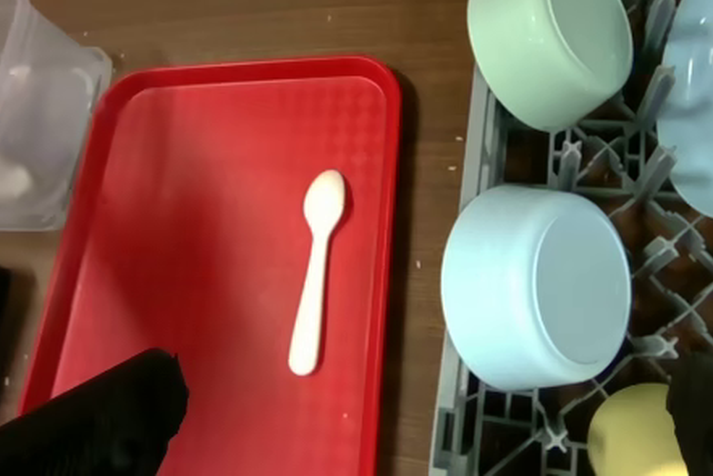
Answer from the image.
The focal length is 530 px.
Operator: Suppose the picture is rotated 270 degrees clockwise. Is the bowl @ x=534, y=256 then in the bottom or top half?
Robot: Top
Operator: Turning the image 90 degrees counterclockwise, in which half would the bowl @ x=534, y=256 land, top or bottom?
Robot: Top
